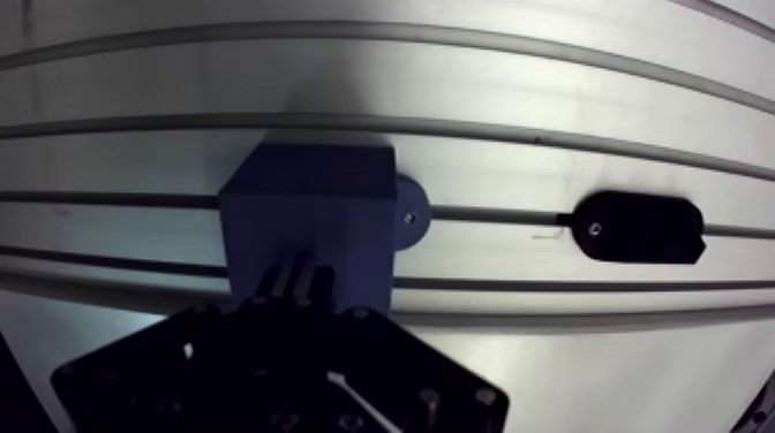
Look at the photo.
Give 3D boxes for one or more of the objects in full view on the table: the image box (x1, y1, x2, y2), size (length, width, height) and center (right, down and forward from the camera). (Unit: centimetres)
black plastic part: [560, 191, 706, 264]; [9.9, 4.0, 3.1]; [15.7, 0.8, 24.3] cm

